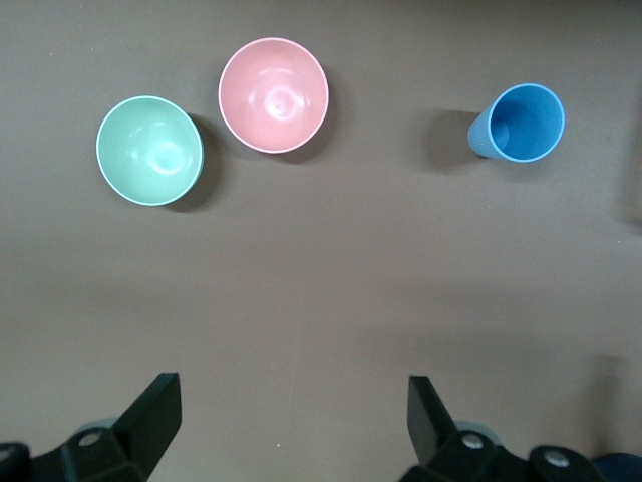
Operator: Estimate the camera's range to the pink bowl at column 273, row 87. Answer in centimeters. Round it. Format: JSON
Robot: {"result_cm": 51}
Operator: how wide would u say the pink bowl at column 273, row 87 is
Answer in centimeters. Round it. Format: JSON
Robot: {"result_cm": 14}
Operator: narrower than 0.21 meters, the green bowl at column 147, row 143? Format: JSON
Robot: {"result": true}
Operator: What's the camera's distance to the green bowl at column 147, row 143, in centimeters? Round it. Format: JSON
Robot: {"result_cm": 53}
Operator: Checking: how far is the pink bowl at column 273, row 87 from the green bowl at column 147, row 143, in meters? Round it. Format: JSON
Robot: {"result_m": 0.19}
